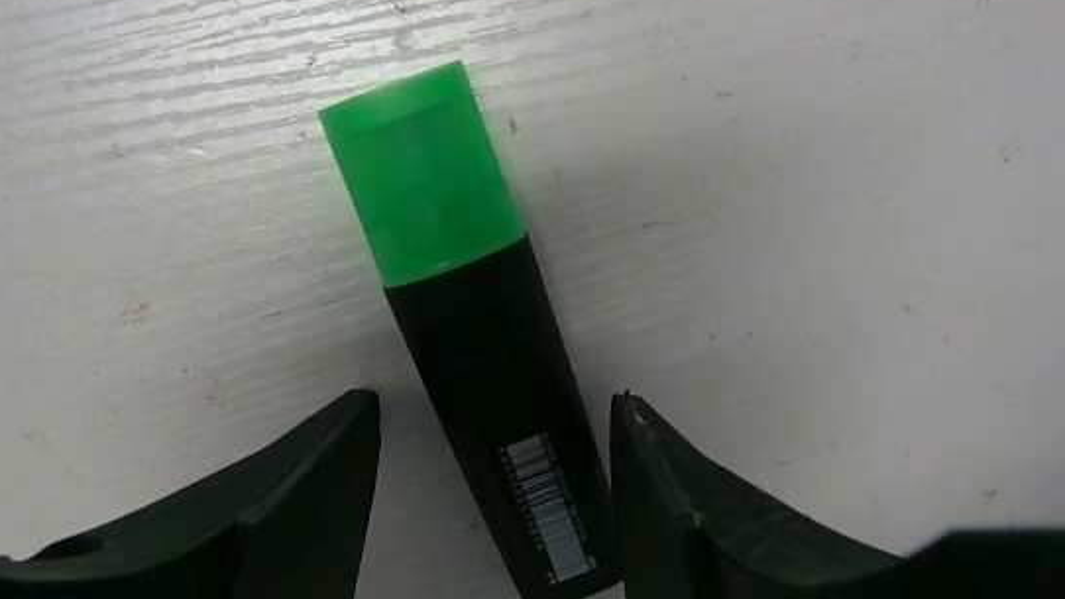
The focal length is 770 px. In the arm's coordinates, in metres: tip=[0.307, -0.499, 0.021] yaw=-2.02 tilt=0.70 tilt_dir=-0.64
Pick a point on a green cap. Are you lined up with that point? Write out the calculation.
Green cap: pixel (411, 148)
Where the gripper would land if lowered straight down: (489, 410)
Offset right in the image ≈ -0.014 m
Offset up in the image ≈ 0.050 m
Image right, in the arm's axes = (cos(yaw), sin(yaw)) = (cos(-2.02), sin(-2.02)) = (-0.434, -0.901)
Image up, in the arm's axes = (-sin(yaw), cos(yaw)) = (0.901, -0.434)
Move = offset right × image right + offset up × image up = -0.014 × (-0.434, -0.901) + 0.050 × (0.901, -0.434) = (0.051, -0.009) m
New position = tip + move = (0.307, -0.499) + (0.051, -0.009) = (0.358, -0.508) m
Distance to move = √(0.051² + (-0.009)²) = 0.052 m
Lined up (within 0.02 m)? 0.052 ≥ 0.02, so no
